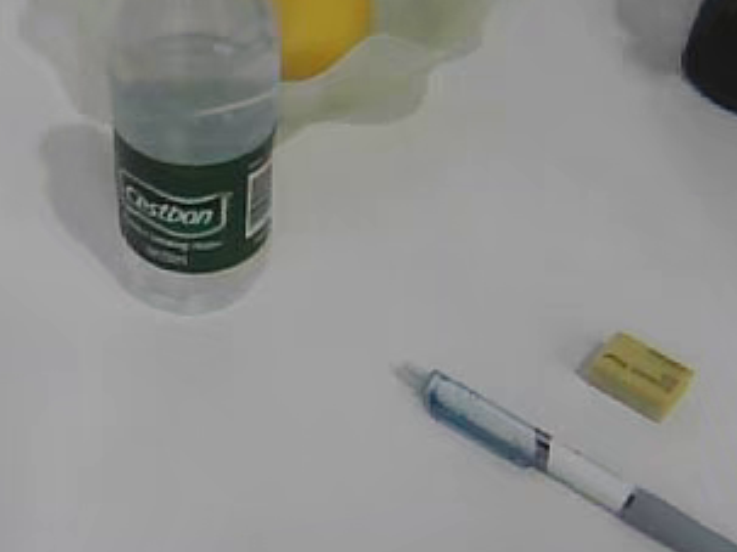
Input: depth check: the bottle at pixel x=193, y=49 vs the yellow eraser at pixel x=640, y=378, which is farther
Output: the yellow eraser
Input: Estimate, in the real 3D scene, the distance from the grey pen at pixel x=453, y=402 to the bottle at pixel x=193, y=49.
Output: about 15.7 centimetres
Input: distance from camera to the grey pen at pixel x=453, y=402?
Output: about 44.0 centimetres
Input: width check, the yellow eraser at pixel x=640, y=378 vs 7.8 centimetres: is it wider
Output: no
